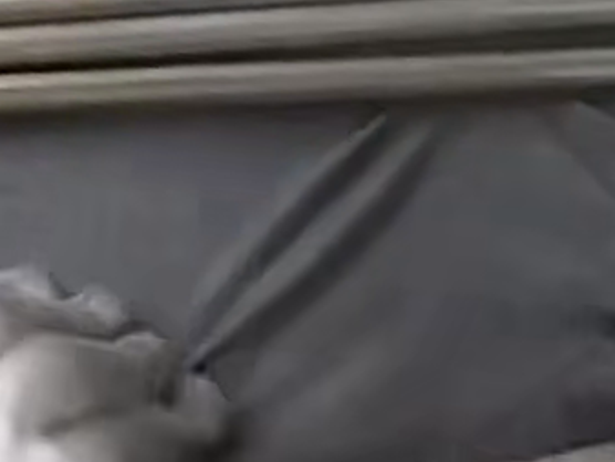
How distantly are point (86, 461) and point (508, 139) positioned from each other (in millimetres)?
174

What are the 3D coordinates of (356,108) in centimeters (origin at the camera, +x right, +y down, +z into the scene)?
(1.6, -3.9, 44.2)

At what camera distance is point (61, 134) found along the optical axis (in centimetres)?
42.9

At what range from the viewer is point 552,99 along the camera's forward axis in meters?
0.443

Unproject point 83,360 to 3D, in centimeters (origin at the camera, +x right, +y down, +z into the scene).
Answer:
(-5.9, 3.4, 35.7)

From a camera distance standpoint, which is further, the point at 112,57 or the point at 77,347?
the point at 112,57

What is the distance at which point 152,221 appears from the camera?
0.420 m

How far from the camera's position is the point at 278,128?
43.6 centimetres

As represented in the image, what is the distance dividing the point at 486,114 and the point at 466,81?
1.2 centimetres

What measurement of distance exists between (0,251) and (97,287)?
34mm

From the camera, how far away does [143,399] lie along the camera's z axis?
1.212ft

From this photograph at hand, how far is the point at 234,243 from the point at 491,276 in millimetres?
77

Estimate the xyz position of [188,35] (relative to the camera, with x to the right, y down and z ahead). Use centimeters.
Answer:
(-3.8, -6.3, 43.8)

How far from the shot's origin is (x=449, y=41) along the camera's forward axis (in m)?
0.444

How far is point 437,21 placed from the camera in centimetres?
44.5

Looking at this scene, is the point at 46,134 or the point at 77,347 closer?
the point at 77,347

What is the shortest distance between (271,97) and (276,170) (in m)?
0.025

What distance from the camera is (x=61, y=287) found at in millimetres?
408

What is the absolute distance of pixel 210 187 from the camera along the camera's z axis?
0.426m

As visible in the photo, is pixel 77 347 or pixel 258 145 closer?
pixel 77 347

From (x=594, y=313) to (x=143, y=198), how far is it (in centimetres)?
13.8
